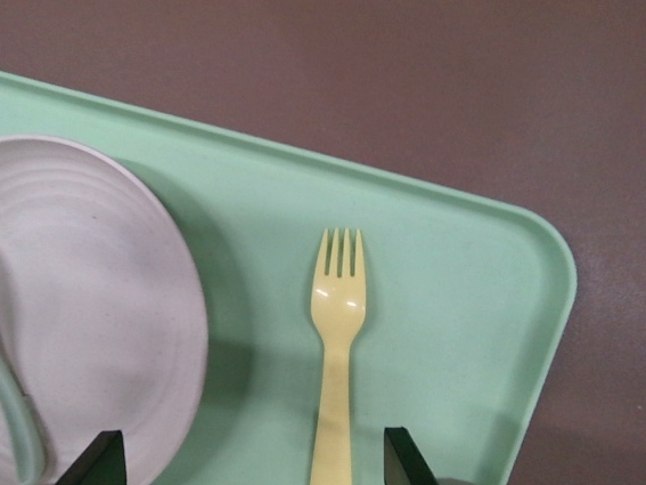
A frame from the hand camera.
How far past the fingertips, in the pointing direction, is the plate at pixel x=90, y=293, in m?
0.081 meters

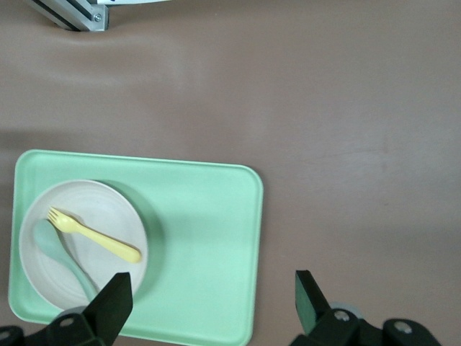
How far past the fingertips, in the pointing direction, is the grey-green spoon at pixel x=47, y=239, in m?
0.232 meters

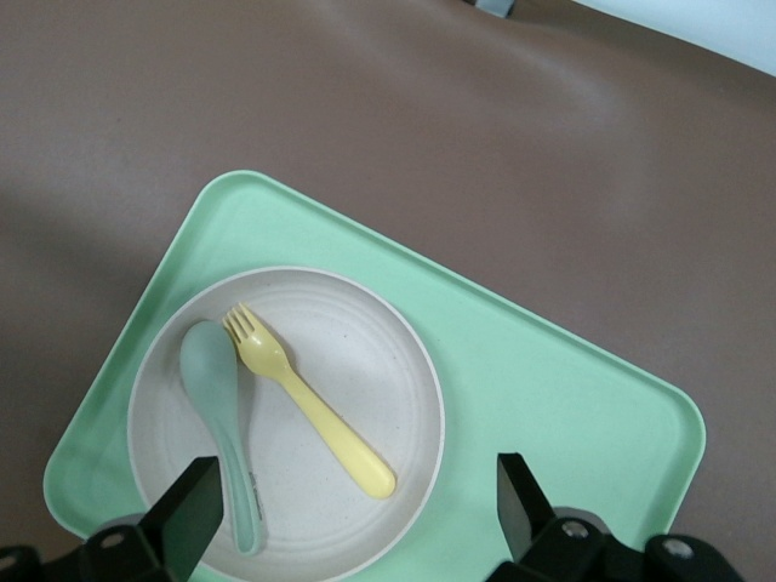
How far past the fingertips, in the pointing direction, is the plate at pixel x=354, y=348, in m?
0.153 meters

